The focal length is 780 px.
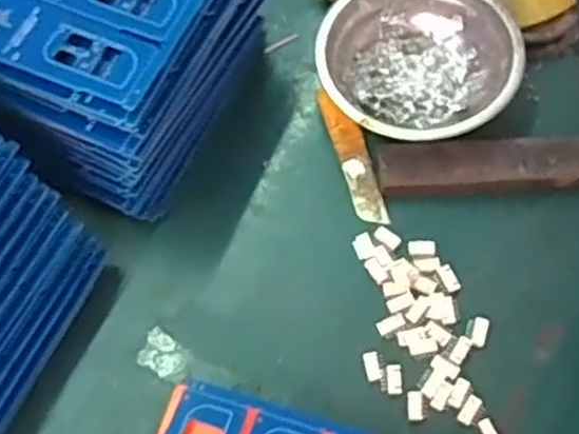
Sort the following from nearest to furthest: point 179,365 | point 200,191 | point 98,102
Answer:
point 98,102, point 179,365, point 200,191

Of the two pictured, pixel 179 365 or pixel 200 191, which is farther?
pixel 200 191

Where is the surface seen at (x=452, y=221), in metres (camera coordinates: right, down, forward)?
(0.102, 0.003, 0.475)

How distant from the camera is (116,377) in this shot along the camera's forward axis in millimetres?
456

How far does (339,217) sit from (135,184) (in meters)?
0.123

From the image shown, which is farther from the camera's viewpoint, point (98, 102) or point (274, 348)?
point (274, 348)

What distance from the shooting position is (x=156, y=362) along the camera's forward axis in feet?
1.499

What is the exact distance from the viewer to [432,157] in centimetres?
48.2

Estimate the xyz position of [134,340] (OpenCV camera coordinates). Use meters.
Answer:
(-0.091, 0.073, 0.469)

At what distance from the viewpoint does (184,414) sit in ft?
1.373

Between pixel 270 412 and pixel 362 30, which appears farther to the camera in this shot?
pixel 362 30

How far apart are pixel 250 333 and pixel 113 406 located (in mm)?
85

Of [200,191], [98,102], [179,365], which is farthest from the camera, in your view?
[200,191]

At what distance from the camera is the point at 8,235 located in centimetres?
40.1

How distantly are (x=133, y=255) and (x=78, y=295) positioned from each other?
2.21 inches

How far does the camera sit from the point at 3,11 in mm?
411

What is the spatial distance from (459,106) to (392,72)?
51mm

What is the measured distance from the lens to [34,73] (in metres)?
0.398

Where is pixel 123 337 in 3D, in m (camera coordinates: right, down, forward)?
(-0.097, 0.071, 0.471)

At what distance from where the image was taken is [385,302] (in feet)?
1.493

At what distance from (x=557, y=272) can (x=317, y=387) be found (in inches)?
6.34

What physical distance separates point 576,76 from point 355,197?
0.180m

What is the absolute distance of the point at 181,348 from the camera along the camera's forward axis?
46.1cm
